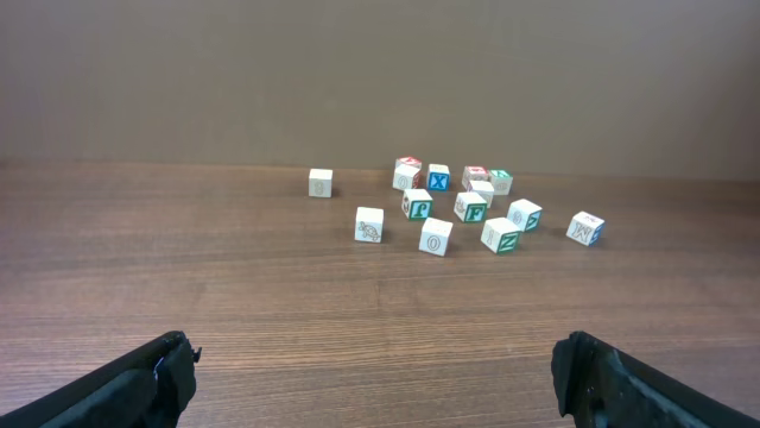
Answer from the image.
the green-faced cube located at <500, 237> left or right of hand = right
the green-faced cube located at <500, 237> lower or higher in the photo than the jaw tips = higher
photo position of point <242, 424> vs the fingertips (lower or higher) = lower
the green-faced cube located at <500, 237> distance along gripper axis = 32.0 cm
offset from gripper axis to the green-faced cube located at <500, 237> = right by 13.8 cm and down by 14.7 cm
